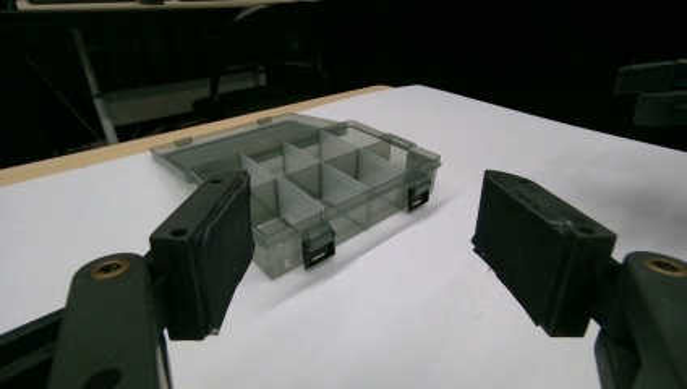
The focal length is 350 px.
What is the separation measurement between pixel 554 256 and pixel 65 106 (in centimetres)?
186.8

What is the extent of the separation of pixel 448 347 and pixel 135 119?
68.40 inches

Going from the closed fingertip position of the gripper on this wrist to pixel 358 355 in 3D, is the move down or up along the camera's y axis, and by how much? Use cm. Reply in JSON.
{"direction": "down", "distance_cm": 8.7}

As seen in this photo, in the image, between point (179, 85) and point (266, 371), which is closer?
point (266, 371)

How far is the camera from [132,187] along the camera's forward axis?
0.356 metres

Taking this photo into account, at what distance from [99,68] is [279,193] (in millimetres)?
1640

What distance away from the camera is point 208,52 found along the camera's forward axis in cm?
164.6

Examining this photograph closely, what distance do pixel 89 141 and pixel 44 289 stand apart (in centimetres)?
164.0

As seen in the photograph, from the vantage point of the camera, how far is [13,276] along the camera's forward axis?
0.250 m

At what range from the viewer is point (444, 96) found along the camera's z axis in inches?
25.94

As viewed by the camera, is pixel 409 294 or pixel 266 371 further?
pixel 409 294

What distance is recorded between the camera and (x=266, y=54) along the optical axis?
1118mm

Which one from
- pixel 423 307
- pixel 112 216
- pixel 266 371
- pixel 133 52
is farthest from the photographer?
pixel 133 52

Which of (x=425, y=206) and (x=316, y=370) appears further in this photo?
(x=425, y=206)

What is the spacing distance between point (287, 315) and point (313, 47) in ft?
3.698

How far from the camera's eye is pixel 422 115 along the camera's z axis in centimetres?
56.2

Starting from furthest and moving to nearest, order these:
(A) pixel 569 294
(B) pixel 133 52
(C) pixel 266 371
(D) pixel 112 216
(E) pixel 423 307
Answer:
(B) pixel 133 52, (D) pixel 112 216, (E) pixel 423 307, (C) pixel 266 371, (A) pixel 569 294

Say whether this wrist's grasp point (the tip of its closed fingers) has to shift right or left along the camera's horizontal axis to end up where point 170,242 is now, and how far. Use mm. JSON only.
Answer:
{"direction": "left", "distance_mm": 41}

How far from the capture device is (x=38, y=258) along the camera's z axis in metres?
0.265

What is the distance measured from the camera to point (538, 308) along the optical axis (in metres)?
0.081

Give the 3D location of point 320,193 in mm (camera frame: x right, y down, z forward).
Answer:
(-23, -1, 341)

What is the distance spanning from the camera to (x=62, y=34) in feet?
4.499

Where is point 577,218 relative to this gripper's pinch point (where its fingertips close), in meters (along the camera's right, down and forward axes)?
(0.044, -0.002, -0.033)

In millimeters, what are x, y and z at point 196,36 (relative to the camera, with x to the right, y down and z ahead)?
(-671, -723, 1598)

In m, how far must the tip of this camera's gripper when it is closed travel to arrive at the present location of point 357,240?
0.184

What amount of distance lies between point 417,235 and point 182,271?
25.6 centimetres

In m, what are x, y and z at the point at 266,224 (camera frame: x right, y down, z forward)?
(-0.067, 0.026, 0.308)
